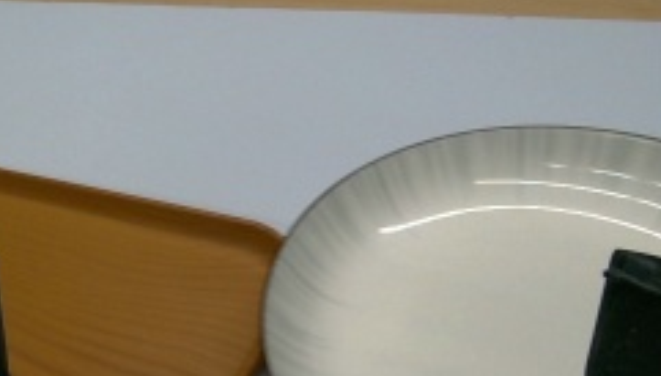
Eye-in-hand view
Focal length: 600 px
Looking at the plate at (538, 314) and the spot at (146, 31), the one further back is the spot at (146, 31).
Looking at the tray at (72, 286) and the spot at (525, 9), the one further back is the spot at (525, 9).
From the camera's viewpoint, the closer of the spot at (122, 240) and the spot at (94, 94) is the spot at (122, 240).
